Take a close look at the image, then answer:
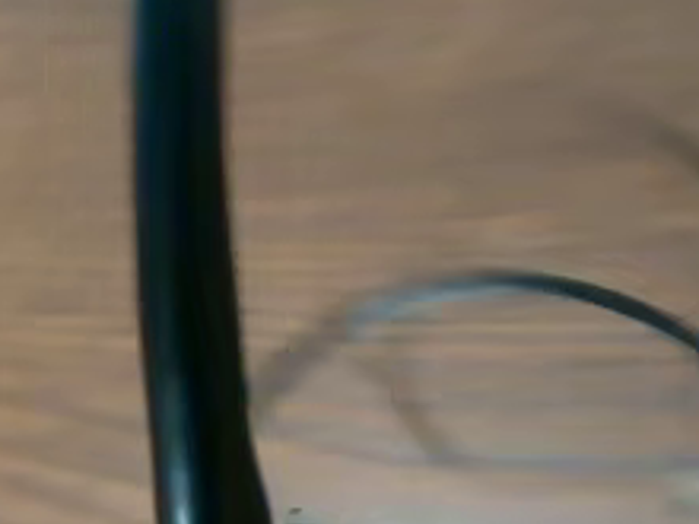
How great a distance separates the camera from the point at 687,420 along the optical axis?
0.941 ft

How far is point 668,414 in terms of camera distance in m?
0.29

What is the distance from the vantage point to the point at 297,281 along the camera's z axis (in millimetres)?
331

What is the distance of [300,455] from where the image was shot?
1.069ft

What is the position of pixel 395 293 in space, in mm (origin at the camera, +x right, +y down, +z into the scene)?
(13, 10, 319)

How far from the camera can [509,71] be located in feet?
1.02

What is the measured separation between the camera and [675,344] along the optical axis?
29.0 centimetres

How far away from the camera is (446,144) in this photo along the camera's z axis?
317 millimetres

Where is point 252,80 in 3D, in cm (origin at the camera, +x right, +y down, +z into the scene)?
(-3.3, -6.1, 34.4)

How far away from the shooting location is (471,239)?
31.2 cm

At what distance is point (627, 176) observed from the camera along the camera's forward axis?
0.30 m

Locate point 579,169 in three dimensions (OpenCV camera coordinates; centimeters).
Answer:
(6.4, -2.6, 30.3)
